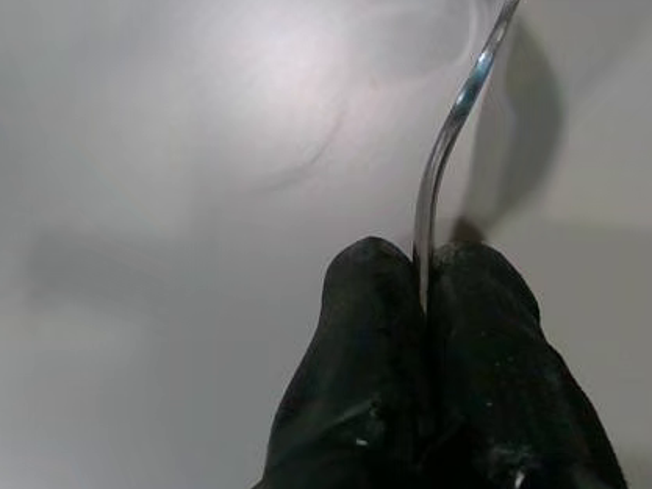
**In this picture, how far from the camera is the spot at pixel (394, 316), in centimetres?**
7.2

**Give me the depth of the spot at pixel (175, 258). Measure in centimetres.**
11.3

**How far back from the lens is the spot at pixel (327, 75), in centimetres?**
11.0

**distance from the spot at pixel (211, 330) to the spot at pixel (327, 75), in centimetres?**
4.8

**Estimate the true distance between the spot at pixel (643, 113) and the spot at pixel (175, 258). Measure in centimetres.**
8.3

